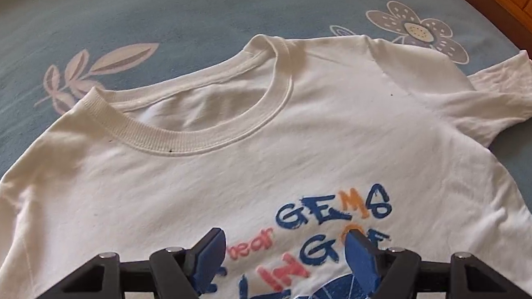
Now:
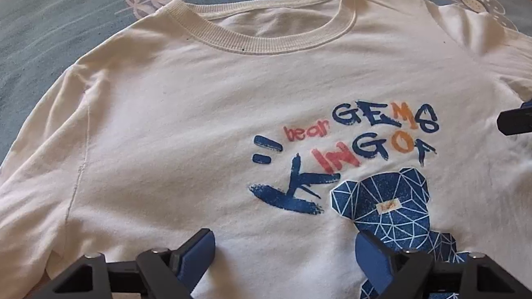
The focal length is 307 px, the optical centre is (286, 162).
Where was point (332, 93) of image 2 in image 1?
[272, 193]
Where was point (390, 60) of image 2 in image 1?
[333, 135]
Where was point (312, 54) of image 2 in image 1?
[247, 145]
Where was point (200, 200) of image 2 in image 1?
out of view
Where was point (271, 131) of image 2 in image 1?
hidden
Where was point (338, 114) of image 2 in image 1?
[283, 218]
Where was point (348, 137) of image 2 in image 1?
[295, 245]
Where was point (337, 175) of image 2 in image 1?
[287, 292]
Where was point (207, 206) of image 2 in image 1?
out of view
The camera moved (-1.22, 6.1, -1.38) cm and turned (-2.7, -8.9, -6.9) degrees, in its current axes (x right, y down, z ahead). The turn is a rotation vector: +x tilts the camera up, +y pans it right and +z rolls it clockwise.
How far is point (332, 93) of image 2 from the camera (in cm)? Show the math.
Same point in image 1: (272, 193)
Lens distortion: small
With the camera's turn undone = (272, 193) rotated by (2.7, 8.9, 6.9) degrees = (317, 180)
Shift in y = 180 - 93 = 87 px
Pixels from centre = 180 - 162 = 18 px
Depth = (focal length * move down - pixels from centre * move ahead) / shift = (307 * 6.1 - 18 * (-1.38)) / 87 = (1872.7 - (-24.84)) / 87 = 1897.54 / 87 = 21.8 cm
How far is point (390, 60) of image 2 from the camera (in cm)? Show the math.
Same point in image 1: (333, 135)
Lens distortion: too large to triangulate
Estimated depth ~ 23.8 cm
